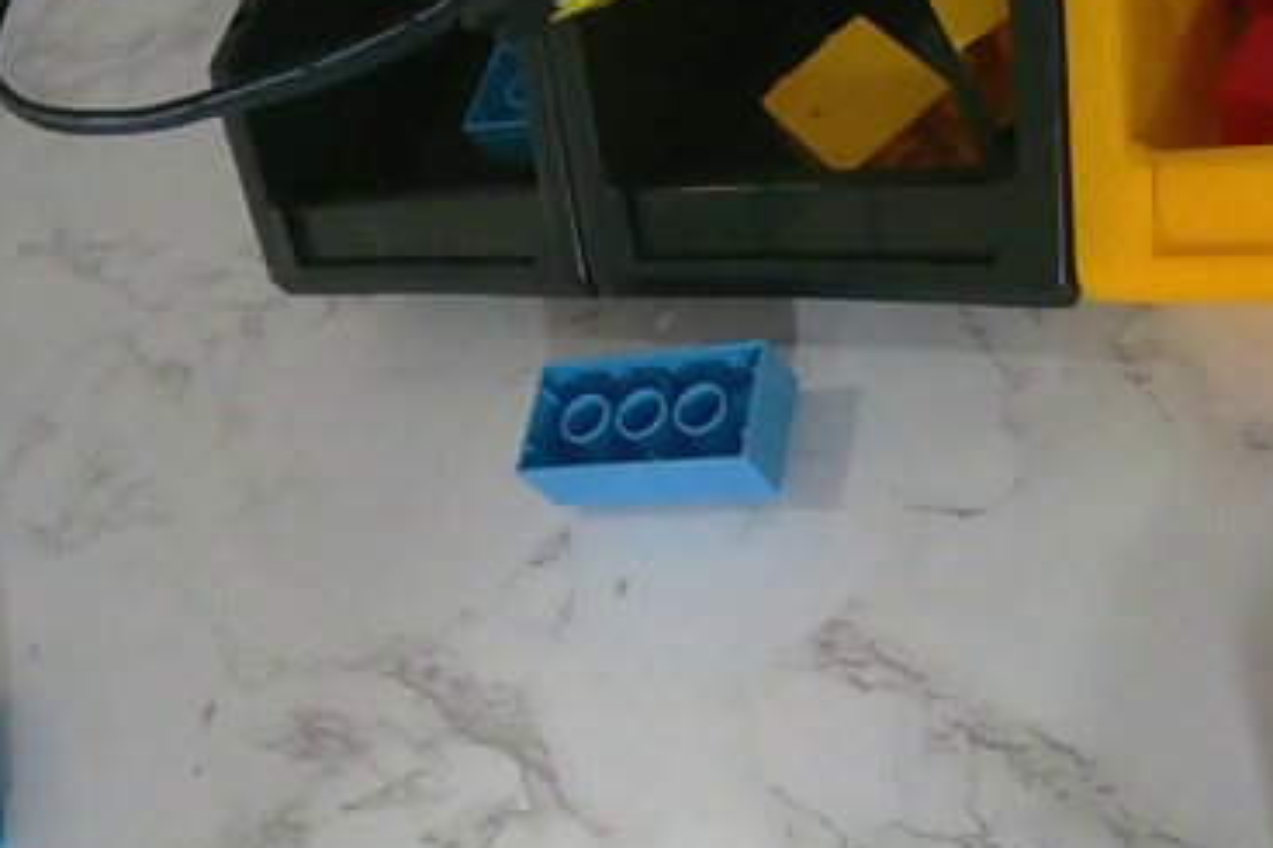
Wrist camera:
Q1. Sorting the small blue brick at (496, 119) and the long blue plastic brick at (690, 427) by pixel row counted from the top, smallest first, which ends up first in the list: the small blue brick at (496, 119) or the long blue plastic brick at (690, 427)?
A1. The small blue brick

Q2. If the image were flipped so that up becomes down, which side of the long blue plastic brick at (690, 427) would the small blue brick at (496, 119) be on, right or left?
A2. Left

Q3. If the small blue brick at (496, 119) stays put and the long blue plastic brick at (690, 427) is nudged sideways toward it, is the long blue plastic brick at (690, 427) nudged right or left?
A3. Left

